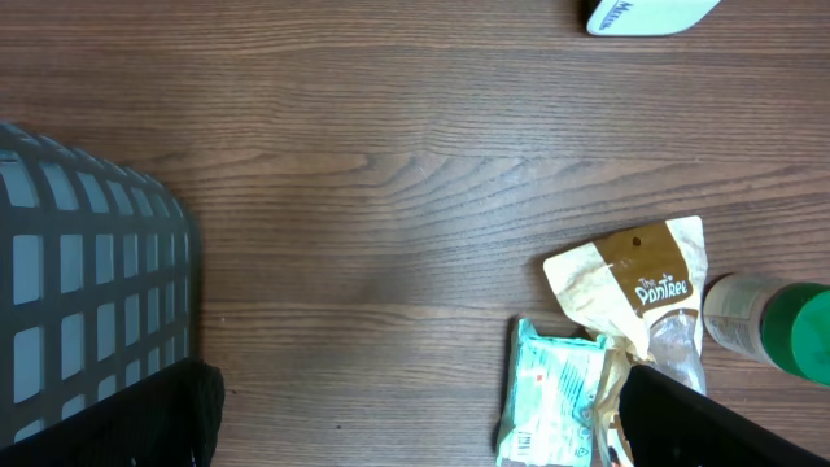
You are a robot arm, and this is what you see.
Question: Which side of the image is free of the white barcode scanner, left or right? Answer in JSON.
Answer: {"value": "left"}

Question: A card covers exactly one half of the image, left or right. Which half must it be if the white barcode scanner is hidden? Answer in JSON.
Answer: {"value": "right"}

